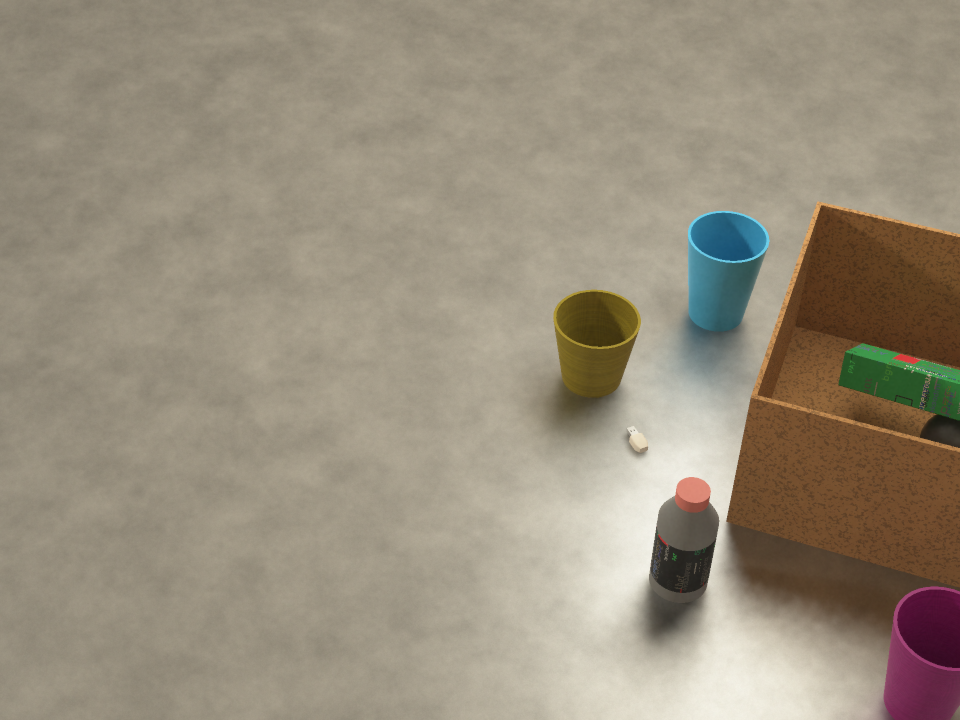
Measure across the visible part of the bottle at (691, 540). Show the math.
Real span: about 5.3 cm
Endpoints: (655, 535), (714, 544)
Span in the image = sqrt((714 - 655)^2 + (544 - 535)^2) = 60 px
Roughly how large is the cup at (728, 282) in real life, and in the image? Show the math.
Real span: about 12.7 cm
Endpoints: (728, 211), (728, 329)
Span in the image = 329 - 211 = 118 px
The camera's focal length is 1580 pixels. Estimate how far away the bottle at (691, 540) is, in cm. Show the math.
Depth = focal length * real span / span in the image = 1580 * 5.3 / 60 = 139.6 cm
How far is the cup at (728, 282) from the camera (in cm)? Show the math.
Depth = focal length * real span / span in the image = 1580 * 12.7 / 118 = 170.1 cm
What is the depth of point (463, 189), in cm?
187.9
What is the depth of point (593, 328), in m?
1.652
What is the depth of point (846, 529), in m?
1.464
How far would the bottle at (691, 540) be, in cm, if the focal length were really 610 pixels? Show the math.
Depth = focal length * real span / span in the image = 610 * 5.3 / 60 = 53.9 cm
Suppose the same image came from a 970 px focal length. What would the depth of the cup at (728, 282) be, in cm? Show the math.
Depth = focal length * real span / span in the image = 970 * 12.7 / 118 = 104.4 cm
